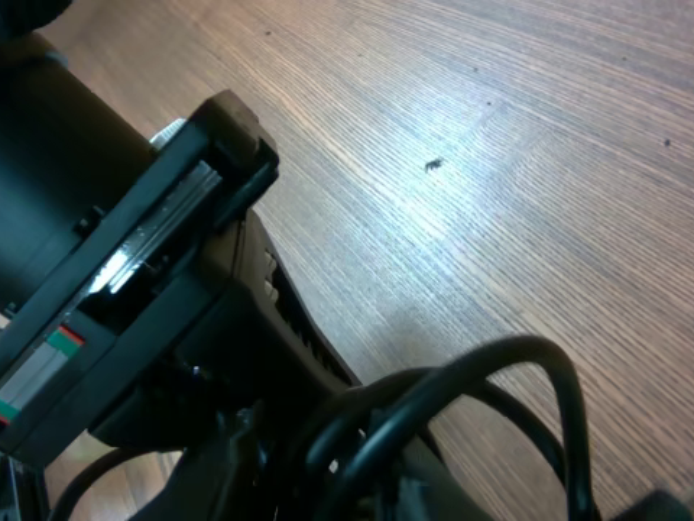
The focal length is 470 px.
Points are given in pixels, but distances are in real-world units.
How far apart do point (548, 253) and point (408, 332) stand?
87 mm

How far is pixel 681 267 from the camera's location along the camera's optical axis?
0.743 ft

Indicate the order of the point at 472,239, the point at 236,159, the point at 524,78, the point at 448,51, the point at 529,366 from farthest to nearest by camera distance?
the point at 448,51 > the point at 524,78 > the point at 472,239 > the point at 529,366 > the point at 236,159

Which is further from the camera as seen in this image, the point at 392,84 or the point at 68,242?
the point at 392,84

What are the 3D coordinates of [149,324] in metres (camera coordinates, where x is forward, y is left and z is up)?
(0.096, 0.042, -0.014)

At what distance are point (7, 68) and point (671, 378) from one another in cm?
26.1

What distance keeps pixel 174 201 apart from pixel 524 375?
205 mm

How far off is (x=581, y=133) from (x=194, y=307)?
0.825 ft

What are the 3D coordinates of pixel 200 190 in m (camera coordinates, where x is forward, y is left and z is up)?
(0.092, 0.030, 0.014)

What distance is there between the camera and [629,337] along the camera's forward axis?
226 millimetres

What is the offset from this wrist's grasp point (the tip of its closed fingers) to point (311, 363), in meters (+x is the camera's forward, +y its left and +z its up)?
(0.031, 0.003, 0.007)

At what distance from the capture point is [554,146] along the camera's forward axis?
10.80 inches

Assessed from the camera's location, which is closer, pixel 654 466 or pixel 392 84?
pixel 654 466

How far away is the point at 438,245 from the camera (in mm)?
285

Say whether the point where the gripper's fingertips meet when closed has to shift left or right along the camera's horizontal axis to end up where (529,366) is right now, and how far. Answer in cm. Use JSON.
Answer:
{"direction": "right", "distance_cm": 9.7}

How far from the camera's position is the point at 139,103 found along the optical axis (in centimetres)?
50.9

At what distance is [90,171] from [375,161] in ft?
0.82

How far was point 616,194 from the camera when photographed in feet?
0.82

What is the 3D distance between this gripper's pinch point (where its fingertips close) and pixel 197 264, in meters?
0.04

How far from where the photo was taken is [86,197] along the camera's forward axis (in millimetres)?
94

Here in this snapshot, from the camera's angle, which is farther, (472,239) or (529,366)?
(472,239)

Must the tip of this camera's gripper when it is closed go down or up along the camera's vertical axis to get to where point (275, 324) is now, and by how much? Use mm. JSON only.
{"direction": "up", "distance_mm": 19}

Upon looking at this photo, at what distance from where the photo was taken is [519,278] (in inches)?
10.15

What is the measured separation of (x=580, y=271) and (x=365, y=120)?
7.16 inches

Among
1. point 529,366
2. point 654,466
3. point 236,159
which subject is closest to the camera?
point 236,159

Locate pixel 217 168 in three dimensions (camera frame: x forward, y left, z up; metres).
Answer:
(0.091, 0.026, 0.018)

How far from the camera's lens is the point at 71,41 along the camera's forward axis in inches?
26.29
